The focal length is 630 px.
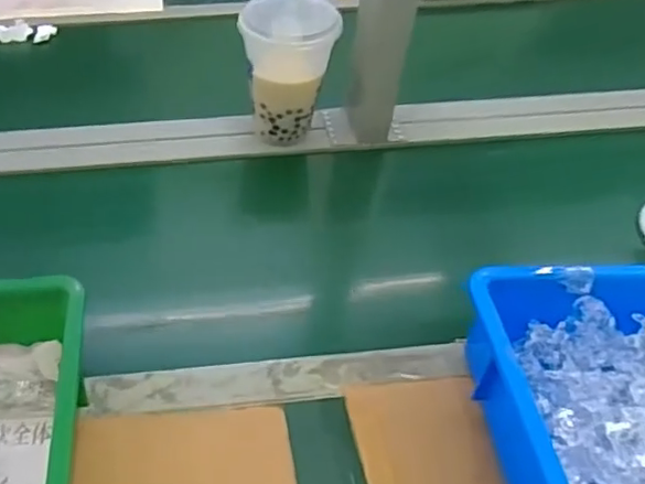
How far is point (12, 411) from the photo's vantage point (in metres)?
0.505

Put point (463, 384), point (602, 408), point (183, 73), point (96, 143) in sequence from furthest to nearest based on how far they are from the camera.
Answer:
point (183, 73), point (96, 143), point (463, 384), point (602, 408)

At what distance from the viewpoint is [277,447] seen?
1.729ft

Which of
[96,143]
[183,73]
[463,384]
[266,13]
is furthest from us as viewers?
[183,73]

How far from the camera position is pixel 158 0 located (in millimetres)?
1029

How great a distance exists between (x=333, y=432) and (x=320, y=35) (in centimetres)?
41.8

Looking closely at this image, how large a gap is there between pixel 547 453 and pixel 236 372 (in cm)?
24.7

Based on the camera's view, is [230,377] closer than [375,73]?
Yes

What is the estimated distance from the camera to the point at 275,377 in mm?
570

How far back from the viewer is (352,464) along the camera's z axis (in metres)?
0.534

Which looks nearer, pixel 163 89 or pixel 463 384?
pixel 463 384

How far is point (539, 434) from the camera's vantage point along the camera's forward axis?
0.469 metres

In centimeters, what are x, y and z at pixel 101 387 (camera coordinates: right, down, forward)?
(-19.6, 12.9, 54.4)

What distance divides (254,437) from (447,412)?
0.543 feet

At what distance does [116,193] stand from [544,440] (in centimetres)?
80.5

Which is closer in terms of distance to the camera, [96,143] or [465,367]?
[465,367]

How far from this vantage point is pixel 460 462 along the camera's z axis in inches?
21.54

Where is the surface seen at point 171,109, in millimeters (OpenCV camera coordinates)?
(-322, -280, 1283)

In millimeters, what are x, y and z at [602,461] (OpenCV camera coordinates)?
(193, 154, 512)

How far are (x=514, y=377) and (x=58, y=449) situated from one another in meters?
0.324

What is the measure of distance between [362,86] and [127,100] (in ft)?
2.164

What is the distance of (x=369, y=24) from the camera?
73.3 cm

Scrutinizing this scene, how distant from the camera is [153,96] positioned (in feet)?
4.102
